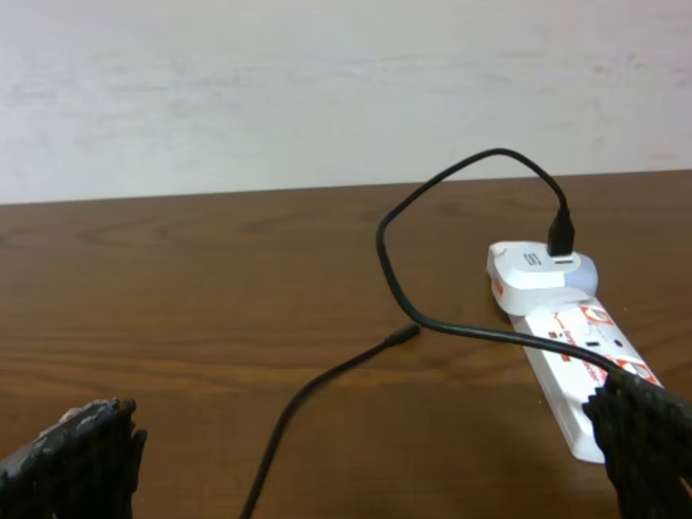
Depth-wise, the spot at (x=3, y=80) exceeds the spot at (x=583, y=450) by thirty centimetres.
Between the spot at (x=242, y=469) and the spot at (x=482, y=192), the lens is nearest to the spot at (x=242, y=469).
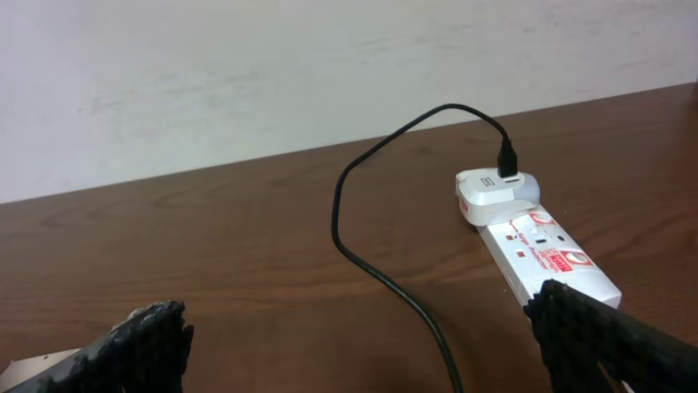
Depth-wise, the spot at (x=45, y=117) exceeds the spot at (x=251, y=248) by eighteen centimetres.
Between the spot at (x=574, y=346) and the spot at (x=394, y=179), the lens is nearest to the spot at (x=574, y=346).
